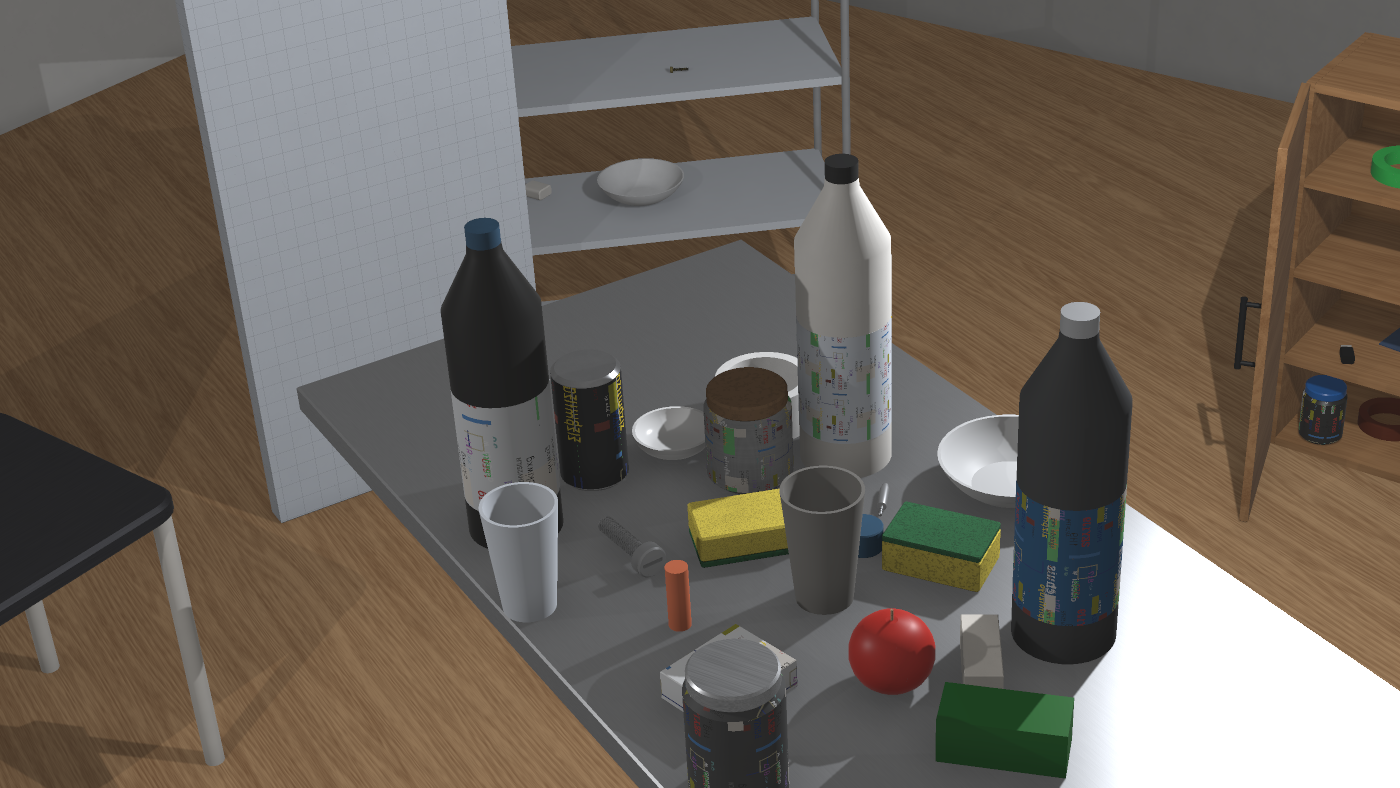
The distance separating the block at pixel x=1004, y=729 and the jar at pixel x=748, y=430 is roughly 0.4 m.
From where the picture was taken, the can at pixel x=590, y=419 is about 1.9 m away.
Between the can at pixel x=590, y=419 and pixel x=1034, y=359, the distance is 2.1 m.
When the jar at pixel x=748, y=430 and the block at pixel x=1004, y=729 are compared by camera distance, the farther is the jar.
Of the pair pixel x=1034, y=359 and pixel x=342, y=146, the one farther out is pixel x=1034, y=359.
